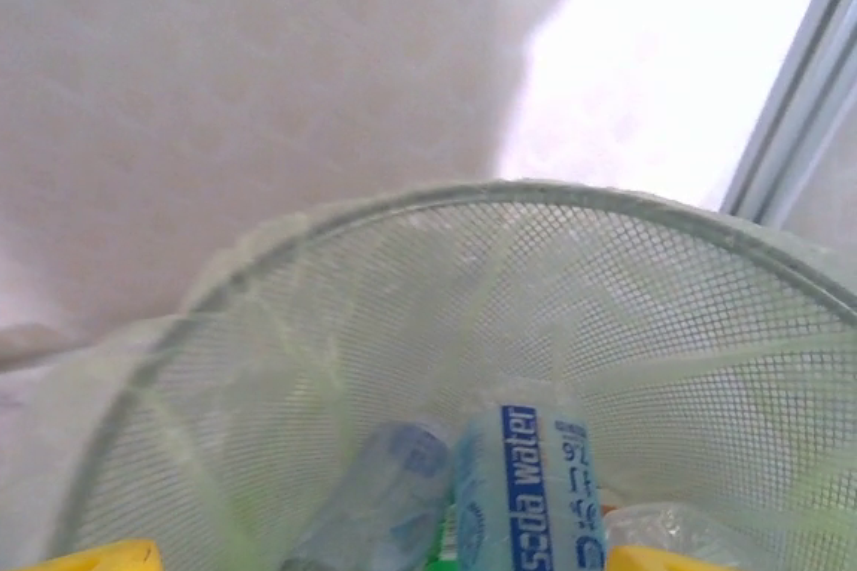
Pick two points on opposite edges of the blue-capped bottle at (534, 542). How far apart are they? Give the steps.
Real size ≈ 5.8 cm
Endpoints: (457, 546), (602, 540)
Size in pixels = √((602 − 457)² + (546 − 540)²) = 145 px
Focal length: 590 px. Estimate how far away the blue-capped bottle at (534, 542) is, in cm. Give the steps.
Distance = focal length × real size ÷ size in pixels = 590 × 5.8 ÷ 145 = 23.6 cm
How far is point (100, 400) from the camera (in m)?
0.193
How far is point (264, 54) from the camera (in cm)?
37.6
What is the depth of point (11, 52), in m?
0.354
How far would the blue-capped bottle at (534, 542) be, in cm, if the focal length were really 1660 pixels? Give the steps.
Distance = focal length × real size ÷ size in pixels = 1660 × 5.8 ÷ 145 = 66.4 cm
